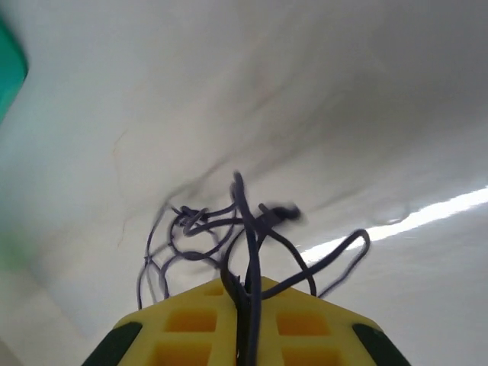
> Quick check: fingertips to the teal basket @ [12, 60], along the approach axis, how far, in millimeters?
The teal basket @ [12, 60] is 112 millimeters ahead.
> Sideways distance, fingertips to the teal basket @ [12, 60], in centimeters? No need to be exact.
Should be 13 centimeters left.
